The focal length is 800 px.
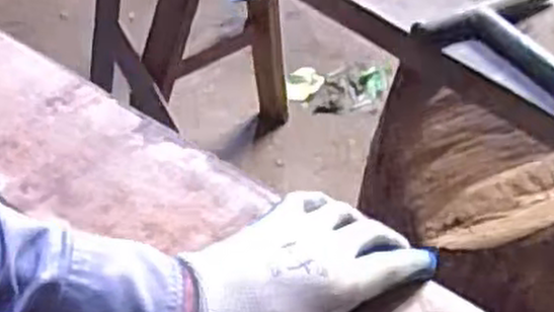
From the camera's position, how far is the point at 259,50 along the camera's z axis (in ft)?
4.016

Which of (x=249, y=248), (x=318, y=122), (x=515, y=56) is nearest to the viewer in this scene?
(x=249, y=248)

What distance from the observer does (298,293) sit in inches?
16.89

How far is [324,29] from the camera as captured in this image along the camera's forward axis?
1534 millimetres

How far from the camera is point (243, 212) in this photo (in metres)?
0.524

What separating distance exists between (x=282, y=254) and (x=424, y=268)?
0.310 ft

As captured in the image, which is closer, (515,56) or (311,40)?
(515,56)

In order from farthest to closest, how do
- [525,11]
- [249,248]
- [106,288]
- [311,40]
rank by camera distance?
[311,40] > [525,11] > [249,248] > [106,288]

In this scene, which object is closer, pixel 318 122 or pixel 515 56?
pixel 515 56

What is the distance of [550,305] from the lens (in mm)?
754

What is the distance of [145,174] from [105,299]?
0.536 feet

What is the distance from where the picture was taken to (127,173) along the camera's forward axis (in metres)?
0.548

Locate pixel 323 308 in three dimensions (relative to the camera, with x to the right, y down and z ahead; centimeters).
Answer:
(2.5, 8.1, 43.0)

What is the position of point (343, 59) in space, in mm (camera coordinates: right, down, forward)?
(126, -182, 1499)

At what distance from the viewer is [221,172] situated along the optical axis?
0.554 meters

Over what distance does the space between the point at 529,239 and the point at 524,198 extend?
12.8 cm

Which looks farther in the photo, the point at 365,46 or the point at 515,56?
the point at 365,46

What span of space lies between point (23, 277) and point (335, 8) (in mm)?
492

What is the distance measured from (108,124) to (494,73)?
330mm

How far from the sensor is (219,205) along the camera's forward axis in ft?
1.742

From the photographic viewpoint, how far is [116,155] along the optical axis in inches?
22.08

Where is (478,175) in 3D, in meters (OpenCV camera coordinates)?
(0.215, 0.021, 0.857)

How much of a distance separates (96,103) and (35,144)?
5.9cm
